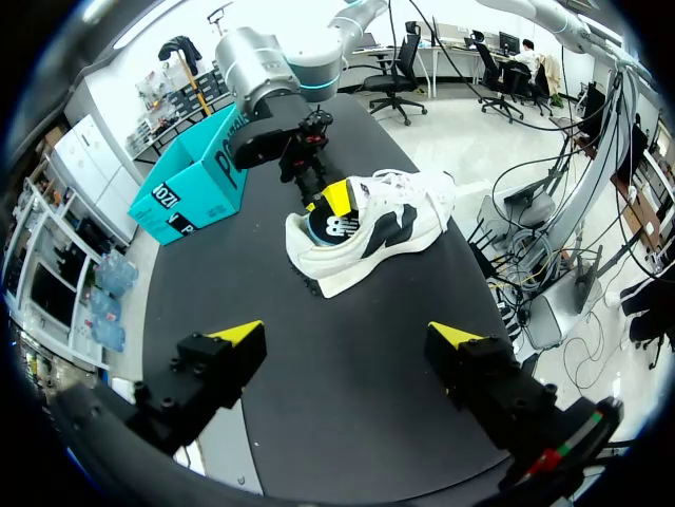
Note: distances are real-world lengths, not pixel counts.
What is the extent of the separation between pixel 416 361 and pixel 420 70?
3733mm

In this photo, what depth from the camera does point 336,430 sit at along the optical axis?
0.698 ft

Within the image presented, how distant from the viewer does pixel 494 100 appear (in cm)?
181.7

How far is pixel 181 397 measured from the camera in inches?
1.52

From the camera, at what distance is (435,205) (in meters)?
0.289

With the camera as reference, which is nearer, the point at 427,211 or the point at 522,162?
the point at 427,211

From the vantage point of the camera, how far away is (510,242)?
2.743 feet

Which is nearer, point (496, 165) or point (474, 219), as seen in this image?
point (474, 219)

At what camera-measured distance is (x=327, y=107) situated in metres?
0.721

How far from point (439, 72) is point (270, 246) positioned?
393.4 centimetres

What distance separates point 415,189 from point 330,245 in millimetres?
139

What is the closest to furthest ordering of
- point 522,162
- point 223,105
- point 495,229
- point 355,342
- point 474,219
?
point 355,342 < point 495,229 < point 474,219 < point 522,162 < point 223,105

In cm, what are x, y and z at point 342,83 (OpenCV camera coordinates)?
(0.2, -242.7, 263.1)

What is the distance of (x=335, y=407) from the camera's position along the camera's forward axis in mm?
232

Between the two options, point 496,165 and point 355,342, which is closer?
point 355,342

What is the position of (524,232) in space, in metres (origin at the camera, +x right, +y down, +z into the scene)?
(0.822, -0.071, 0.751)

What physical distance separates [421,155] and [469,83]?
2.821 meters

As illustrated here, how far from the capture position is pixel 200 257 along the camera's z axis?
41.7 cm

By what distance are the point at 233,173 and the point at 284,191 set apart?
0.474 ft

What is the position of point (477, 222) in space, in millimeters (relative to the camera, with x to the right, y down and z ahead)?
(744, -145, 1059)

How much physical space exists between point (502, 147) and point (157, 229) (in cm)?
247.0

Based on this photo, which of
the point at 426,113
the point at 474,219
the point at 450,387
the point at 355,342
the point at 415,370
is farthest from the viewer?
the point at 426,113

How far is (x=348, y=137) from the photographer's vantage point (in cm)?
54.9
